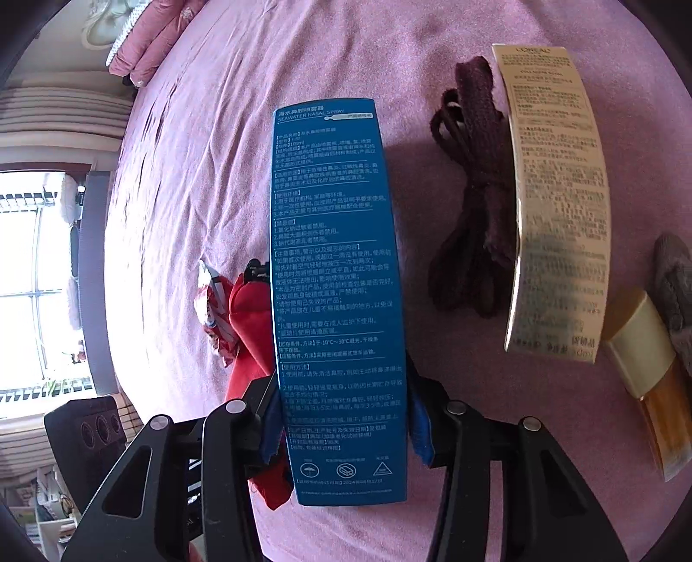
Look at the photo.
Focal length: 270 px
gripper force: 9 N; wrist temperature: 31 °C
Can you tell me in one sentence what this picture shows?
A black gripper holds a tall blue box covered in printed text above a pink bed with several small items lying on it.

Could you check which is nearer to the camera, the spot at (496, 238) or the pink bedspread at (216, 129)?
the spot at (496, 238)

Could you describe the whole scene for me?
Two black gripper fingers hold a blue box with white printing over a pink sheet. A dark bundled cord, a gold box and a bottle with a gold cap lie to the right, while something red and a red and white packet lie to the left. A bright window with curtains is visible at the left edge.

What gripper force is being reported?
9 N

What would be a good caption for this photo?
A gripper holding a blue box over a pink bed.

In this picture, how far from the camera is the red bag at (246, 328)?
approximately 5.3 inches

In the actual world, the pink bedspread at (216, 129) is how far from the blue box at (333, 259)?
approximately 10.8 inches

